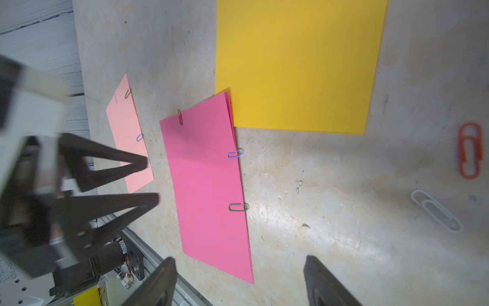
Q1. What is the fingertip distance to the white clip at (430, 201)? No need to be exact. Answer in a sentence.
A1. The white clip at (430, 201) sits 0.12 m from the gripper's fingertips.

Q2. how far in front of the tool tip is the yellow sheet at (298, 51), along the approach
No need to be exact. Answer in a sentence.
A2. Only counting the approach direction, the yellow sheet at (298, 51) is forward of the fingertip plane by 0.10 m.

Q3. quick check: the yellow sheet at (298, 51) left or right of the tool tip
Answer in a sentence.
A3. Aligning the TCP with the yellow sheet at (298, 51) requires a shift to the right.

